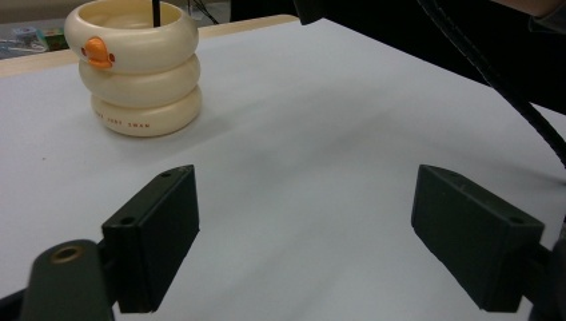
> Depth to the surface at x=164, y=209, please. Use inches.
~3.0 in
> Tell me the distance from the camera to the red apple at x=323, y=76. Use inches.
There isn't a red apple in this view.
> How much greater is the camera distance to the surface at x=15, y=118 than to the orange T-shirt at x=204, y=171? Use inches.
I can't spot any orange T-shirt.
